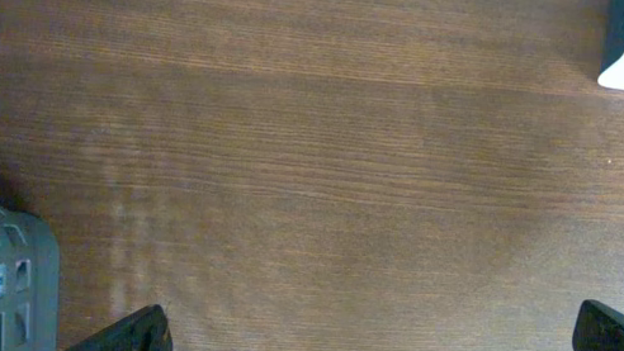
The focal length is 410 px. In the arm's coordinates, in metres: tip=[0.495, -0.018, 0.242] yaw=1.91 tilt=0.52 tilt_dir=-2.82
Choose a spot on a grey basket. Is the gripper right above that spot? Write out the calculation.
Grey basket: at (12, 241)
Going straight down, the gripper lands at: (370, 241)
Error right in the picture: about -0.256 m
Error up in the picture: about 0.000 m
Picture right, in the arm's axes = (cos(yaw), sin(yaw)) = (cos(1.91), sin(1.91)) = (-0.333, 0.943)
Picture up, in the arm's axes = (-sin(yaw), cos(yaw)) = (-0.943, -0.333)
Move = error right * picture right + error up * picture up = -0.256 * (-0.333, 0.943) + 0.000 * (-0.943, -0.333) = (0.085, -0.241) m
New position = tip + move = (0.495, -0.018) + (0.085, -0.241) = (0.580, -0.259) m
Distance to move = sqrt(0.085^2 + (-0.241)^2) = 0.256 m
Lined up (within 0.02 m)? 0.256 >= 0.02, so no
